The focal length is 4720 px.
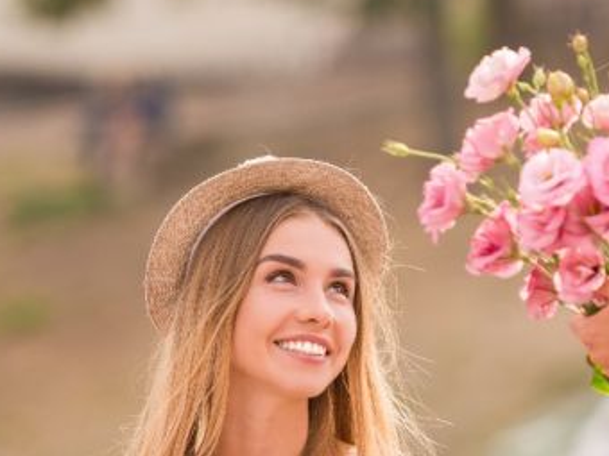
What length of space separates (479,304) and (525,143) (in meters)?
33.8

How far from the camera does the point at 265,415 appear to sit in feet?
24.8

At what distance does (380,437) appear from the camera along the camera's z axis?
304 inches

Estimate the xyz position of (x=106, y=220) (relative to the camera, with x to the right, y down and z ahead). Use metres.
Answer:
(-2.02, -0.07, 48.28)

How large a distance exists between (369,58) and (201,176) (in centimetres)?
735

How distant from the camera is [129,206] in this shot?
4865 centimetres

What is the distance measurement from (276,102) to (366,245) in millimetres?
44495

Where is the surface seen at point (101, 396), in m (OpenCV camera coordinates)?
(-1.79, 1.48, 41.58)

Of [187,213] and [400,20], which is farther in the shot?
[400,20]

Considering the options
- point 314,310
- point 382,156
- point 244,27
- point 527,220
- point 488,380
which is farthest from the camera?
point 244,27

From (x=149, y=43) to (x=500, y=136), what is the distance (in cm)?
5419

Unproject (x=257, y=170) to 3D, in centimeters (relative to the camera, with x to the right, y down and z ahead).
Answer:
(-8, -9, 768)

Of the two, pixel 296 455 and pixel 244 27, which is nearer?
pixel 296 455

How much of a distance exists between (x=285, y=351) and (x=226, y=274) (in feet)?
0.60

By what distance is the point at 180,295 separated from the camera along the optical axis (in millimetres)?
7716

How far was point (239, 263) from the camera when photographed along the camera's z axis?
24.8 feet

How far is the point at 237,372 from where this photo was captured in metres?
7.61

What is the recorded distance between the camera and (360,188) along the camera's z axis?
7663 mm

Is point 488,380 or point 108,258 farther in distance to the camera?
point 108,258

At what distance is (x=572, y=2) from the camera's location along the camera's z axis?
163 ft

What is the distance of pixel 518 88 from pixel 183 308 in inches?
50.7

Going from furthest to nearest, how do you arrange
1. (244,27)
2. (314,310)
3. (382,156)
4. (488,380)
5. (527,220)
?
1. (244,27)
2. (382,156)
3. (488,380)
4. (314,310)
5. (527,220)

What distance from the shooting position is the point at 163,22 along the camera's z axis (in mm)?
60506
